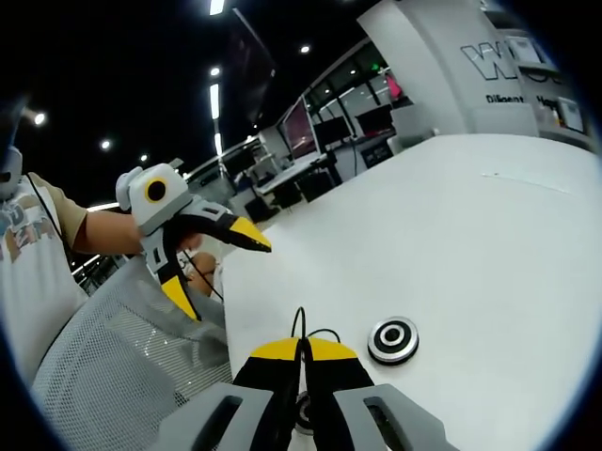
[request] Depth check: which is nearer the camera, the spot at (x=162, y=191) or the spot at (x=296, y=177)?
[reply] The spot at (x=162, y=191).
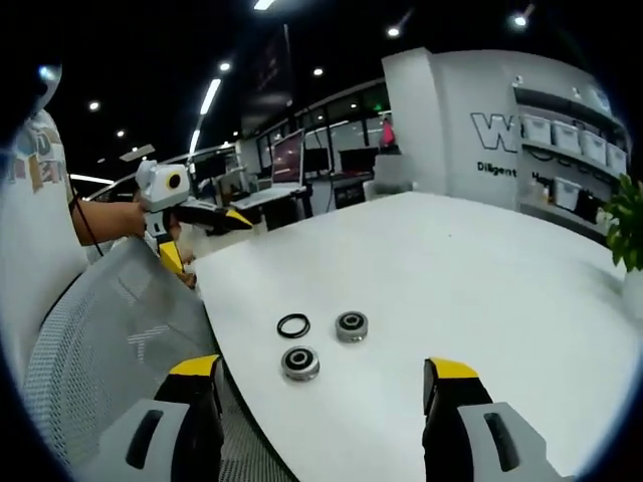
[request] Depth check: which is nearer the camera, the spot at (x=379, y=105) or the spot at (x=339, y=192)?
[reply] The spot at (x=339, y=192).
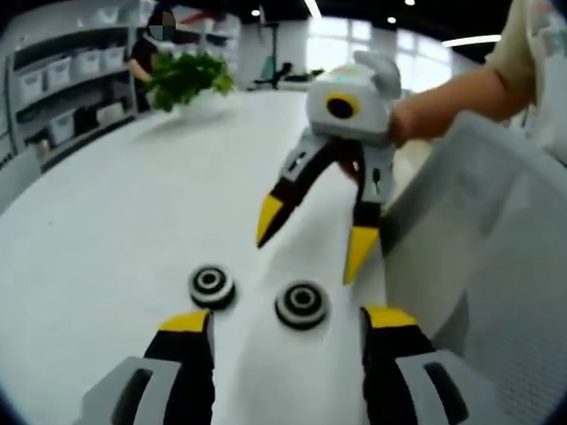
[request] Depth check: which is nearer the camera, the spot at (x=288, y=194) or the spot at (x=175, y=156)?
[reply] The spot at (x=288, y=194).
